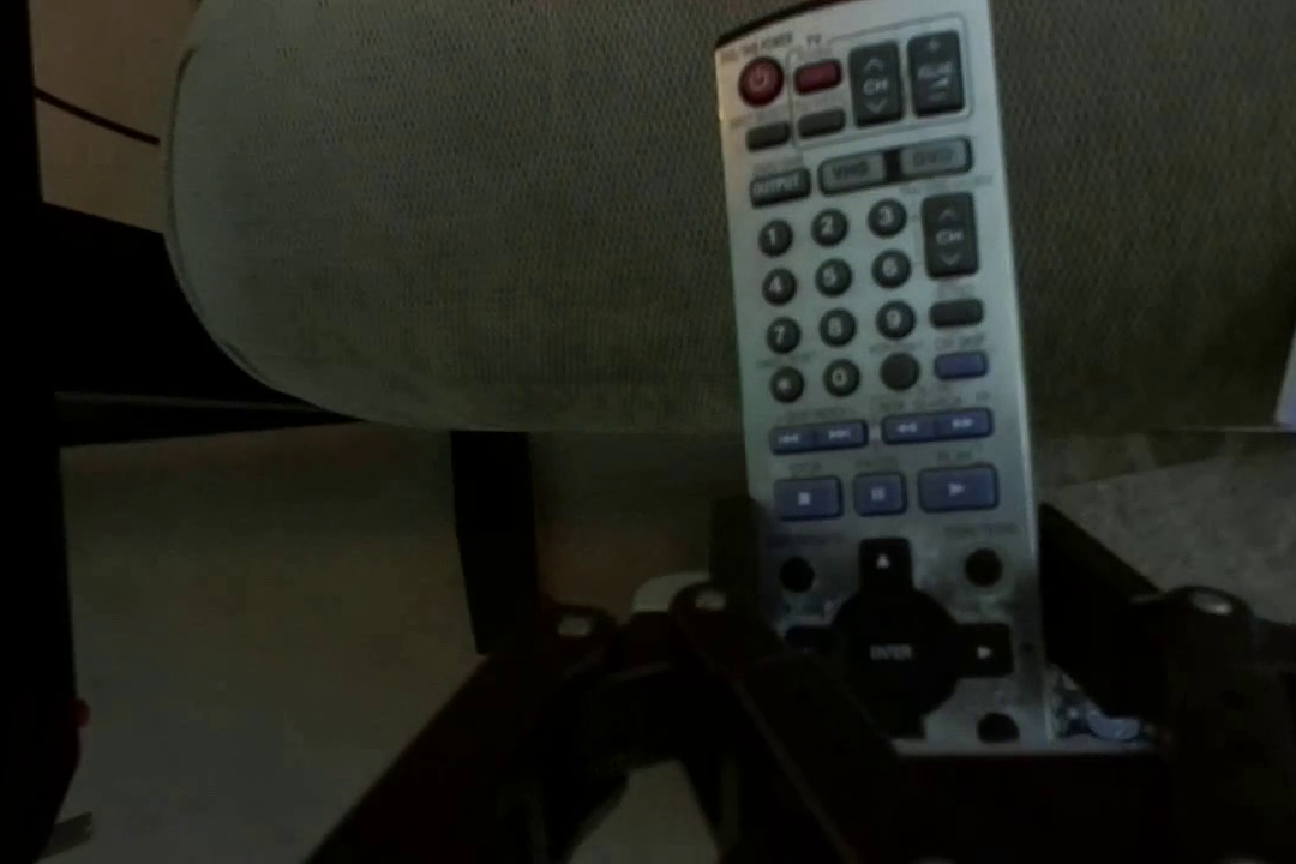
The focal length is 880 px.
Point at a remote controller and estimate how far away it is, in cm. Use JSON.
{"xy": [856, 88], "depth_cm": 16.2}
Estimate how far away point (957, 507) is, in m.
0.154
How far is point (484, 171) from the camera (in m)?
0.323
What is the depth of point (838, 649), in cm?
15.8
